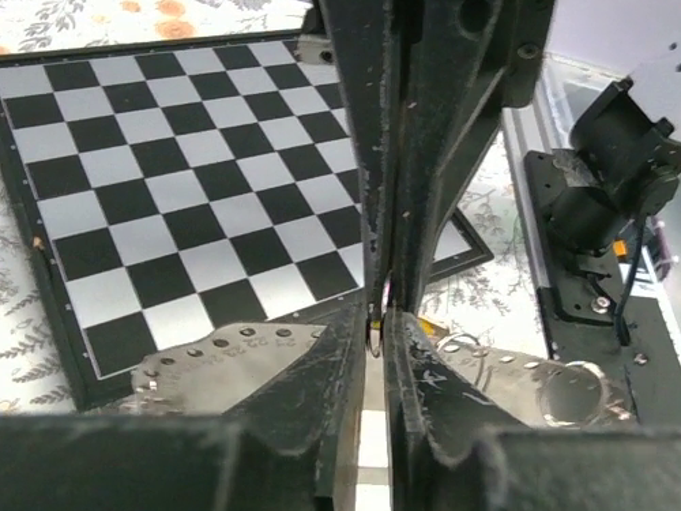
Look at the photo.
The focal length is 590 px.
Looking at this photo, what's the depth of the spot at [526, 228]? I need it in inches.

20.9 inches.

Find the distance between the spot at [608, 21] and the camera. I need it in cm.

70.2 centimetres.

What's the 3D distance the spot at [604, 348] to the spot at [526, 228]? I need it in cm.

13.0 centimetres.

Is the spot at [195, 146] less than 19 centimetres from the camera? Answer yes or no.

No.

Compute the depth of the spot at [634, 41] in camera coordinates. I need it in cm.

72.4 centimetres.

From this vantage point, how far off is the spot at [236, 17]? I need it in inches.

24.8 inches.

